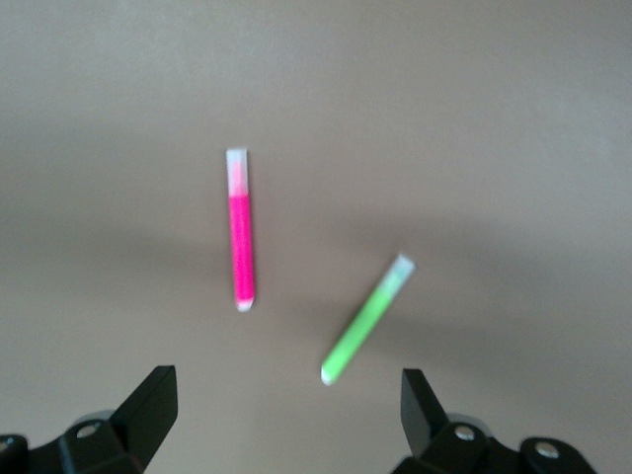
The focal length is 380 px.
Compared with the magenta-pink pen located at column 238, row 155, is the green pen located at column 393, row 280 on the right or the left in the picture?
Right
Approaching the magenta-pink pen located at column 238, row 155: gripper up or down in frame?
Up
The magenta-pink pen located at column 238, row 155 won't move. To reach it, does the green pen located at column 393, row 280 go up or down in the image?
Up
